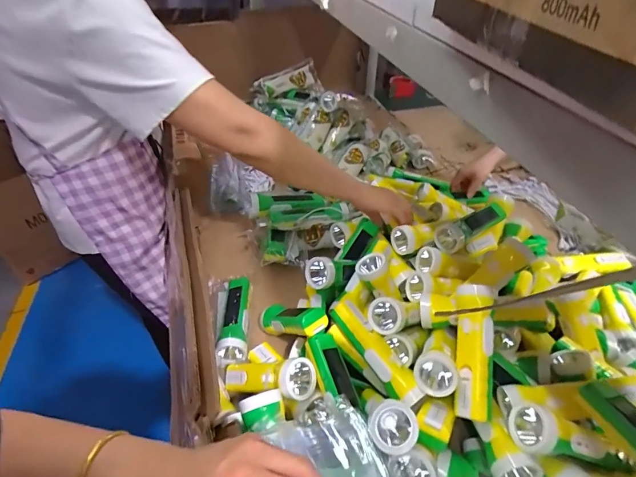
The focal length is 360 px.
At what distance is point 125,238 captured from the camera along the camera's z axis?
69.2cm

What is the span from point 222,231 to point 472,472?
2.117ft

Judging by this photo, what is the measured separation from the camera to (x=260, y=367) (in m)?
0.520

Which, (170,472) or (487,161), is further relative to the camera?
(487,161)

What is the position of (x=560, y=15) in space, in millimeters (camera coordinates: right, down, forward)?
(107, -98, 158)

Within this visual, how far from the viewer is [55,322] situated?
1.605 m

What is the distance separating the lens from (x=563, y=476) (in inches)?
15.62

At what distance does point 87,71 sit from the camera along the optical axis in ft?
1.559

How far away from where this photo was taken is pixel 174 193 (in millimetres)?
719

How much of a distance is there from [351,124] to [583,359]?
0.779 metres

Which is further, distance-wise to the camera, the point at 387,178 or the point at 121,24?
the point at 387,178

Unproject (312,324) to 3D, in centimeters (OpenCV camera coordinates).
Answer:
(-0.9, 12.3, 51.4)

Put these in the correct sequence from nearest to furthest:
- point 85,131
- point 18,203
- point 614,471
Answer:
point 614,471
point 85,131
point 18,203

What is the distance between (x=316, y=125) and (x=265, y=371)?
0.718 meters

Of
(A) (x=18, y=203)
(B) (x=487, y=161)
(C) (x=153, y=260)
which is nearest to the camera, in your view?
(C) (x=153, y=260)

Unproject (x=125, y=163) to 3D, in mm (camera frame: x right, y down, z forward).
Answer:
(-335, -130, 625)

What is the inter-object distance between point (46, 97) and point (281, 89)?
0.721 metres

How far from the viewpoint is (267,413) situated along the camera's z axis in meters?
0.428

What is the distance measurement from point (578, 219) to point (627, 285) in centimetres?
17.8

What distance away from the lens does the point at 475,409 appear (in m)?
0.437

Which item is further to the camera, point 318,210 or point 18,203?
point 18,203

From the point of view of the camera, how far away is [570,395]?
0.441 metres

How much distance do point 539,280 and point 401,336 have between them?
0.306m
